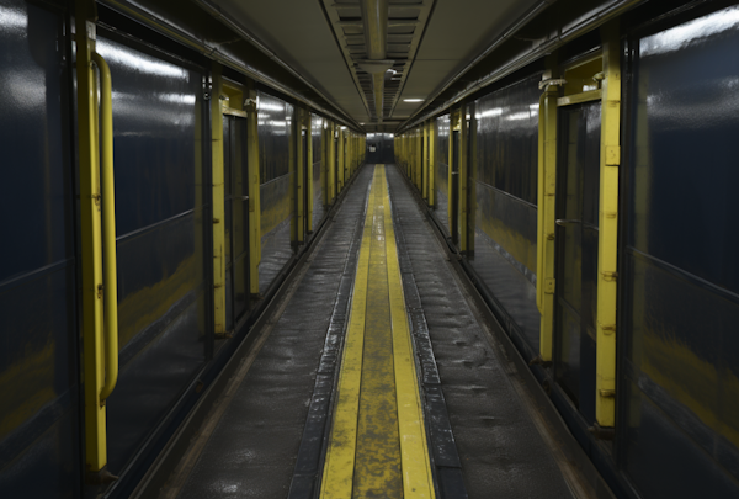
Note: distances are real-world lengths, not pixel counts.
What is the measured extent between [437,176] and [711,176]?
1415cm

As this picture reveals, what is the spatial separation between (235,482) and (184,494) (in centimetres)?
32

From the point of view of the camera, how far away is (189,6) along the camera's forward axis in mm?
4234

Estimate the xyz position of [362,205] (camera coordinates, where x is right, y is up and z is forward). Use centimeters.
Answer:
(-22, 145, 2098)

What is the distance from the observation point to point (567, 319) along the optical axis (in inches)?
198

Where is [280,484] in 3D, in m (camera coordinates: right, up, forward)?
(-0.56, -1.47, 4.01)

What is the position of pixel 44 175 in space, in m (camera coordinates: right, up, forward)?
(-1.31, 0.30, 2.59)

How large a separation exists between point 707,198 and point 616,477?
1.84m

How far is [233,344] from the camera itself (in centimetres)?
622

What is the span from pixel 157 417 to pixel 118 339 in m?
0.96

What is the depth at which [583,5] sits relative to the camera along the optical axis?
3699mm

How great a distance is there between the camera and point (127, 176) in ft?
11.5

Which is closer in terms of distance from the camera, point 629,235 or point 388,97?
point 629,235

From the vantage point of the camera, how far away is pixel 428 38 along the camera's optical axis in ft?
19.2

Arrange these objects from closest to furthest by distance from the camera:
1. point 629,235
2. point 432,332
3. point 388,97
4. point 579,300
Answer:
point 629,235 < point 579,300 < point 432,332 < point 388,97

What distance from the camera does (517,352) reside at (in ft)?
20.1

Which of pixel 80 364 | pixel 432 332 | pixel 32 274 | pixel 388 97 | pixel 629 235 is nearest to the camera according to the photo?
pixel 32 274

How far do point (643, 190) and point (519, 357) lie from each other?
3032 millimetres

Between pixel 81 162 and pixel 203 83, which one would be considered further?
pixel 203 83

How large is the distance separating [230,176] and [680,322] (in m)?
4.52

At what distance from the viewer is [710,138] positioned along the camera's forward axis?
2572 millimetres

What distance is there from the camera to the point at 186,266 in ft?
15.7

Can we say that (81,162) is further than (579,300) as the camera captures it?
No
